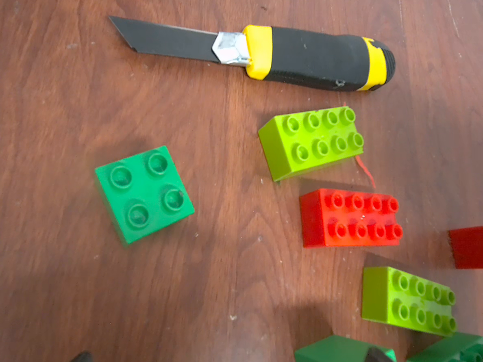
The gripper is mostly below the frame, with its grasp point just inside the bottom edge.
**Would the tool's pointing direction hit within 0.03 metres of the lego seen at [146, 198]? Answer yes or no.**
No

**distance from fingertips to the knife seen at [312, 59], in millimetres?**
About 170 millimetres

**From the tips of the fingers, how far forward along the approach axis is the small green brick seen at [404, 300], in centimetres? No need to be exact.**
About 6 centimetres

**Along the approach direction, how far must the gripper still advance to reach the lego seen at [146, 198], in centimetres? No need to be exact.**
About 4 centimetres

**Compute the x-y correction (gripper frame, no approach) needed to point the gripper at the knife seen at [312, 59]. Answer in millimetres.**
Right 52 millimetres / up 86 millimetres

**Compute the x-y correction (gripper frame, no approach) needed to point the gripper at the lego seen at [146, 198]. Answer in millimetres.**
Left 36 millimetres / up 38 millimetres

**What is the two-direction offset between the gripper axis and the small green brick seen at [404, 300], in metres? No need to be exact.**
Right 0.11 metres / down 0.04 metres

